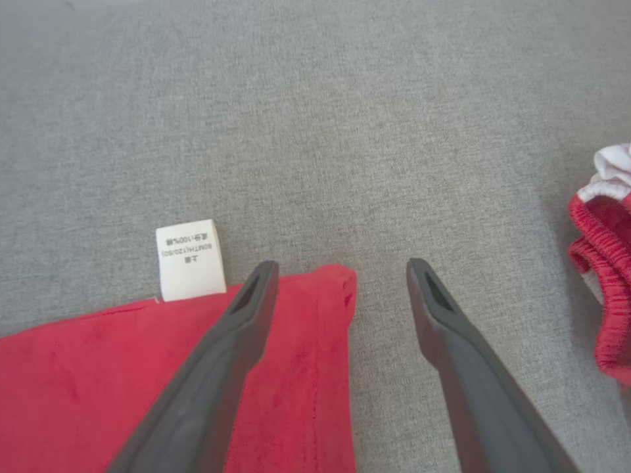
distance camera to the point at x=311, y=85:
18 cm
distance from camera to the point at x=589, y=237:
13 cm
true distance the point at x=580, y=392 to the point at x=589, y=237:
7 cm
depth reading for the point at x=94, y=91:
19 cm
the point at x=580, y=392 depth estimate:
13 cm
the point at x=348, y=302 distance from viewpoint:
14 cm
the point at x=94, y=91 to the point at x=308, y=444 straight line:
21 cm
